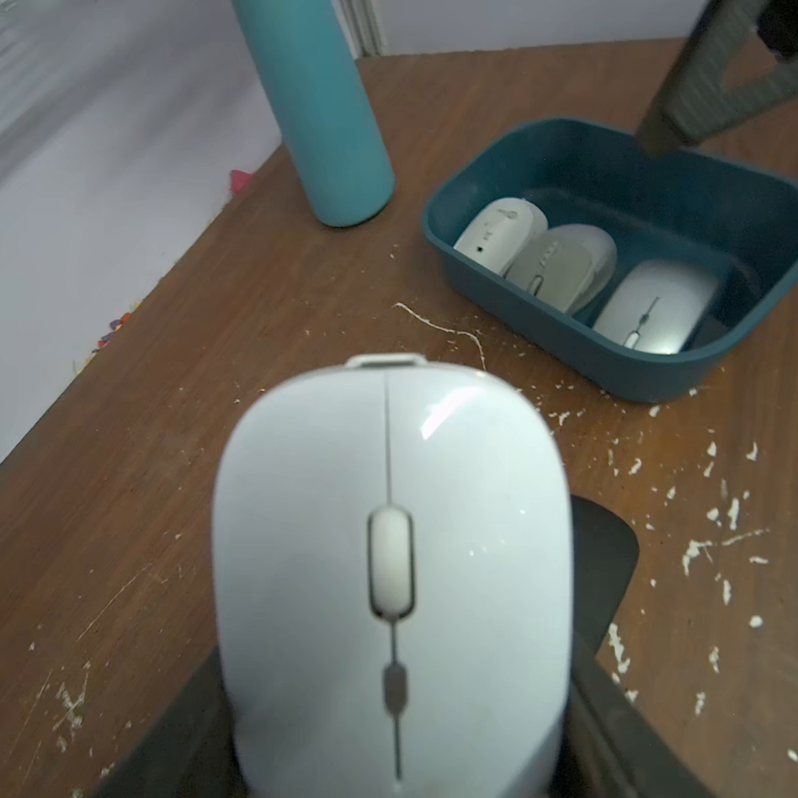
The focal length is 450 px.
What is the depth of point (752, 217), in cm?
30.5
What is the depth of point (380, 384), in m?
0.073
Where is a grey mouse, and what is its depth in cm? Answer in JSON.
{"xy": [662, 300], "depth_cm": 30.5}
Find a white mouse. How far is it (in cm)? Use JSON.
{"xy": [391, 503], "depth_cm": 6.7}
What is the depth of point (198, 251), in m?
0.565
